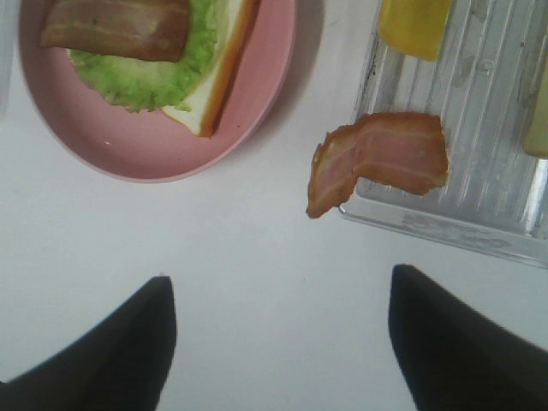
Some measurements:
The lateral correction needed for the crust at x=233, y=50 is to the left.
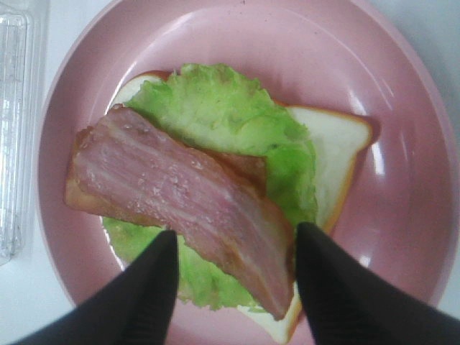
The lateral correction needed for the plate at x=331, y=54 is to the right.
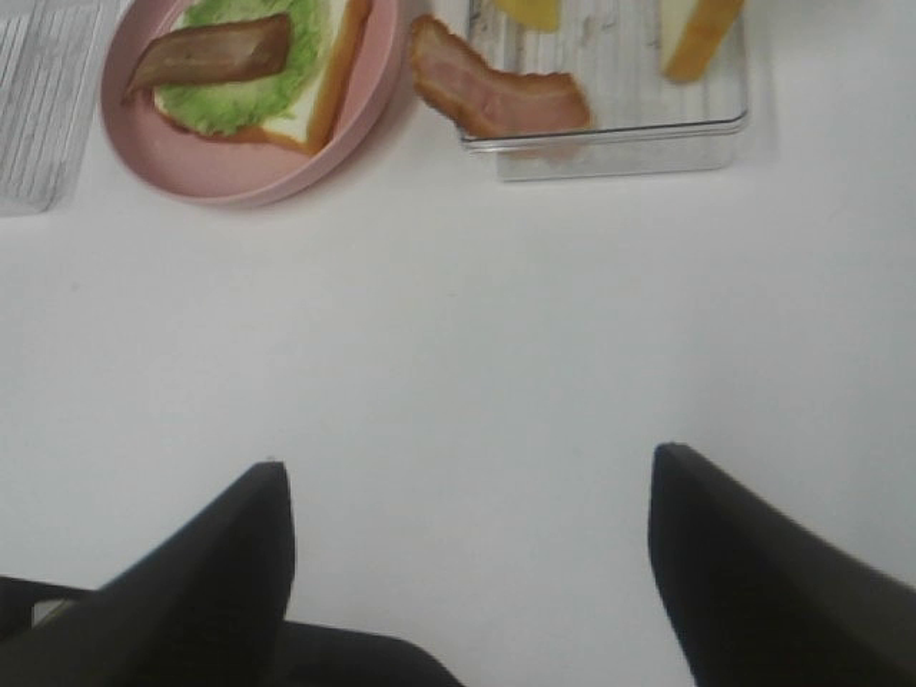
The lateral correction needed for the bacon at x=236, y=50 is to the left.
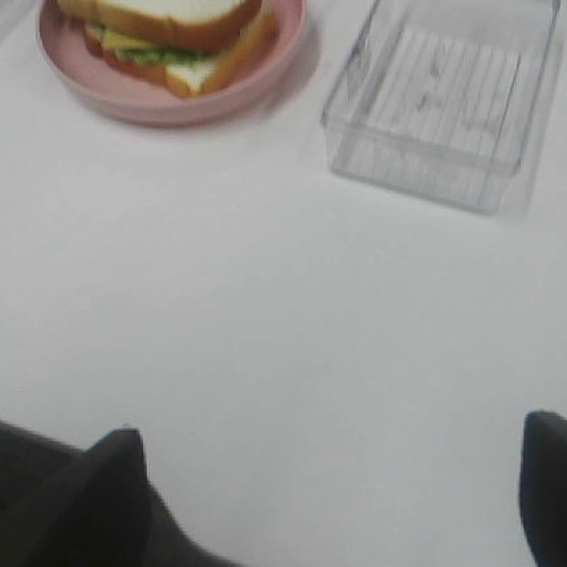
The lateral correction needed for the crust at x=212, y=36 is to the left.
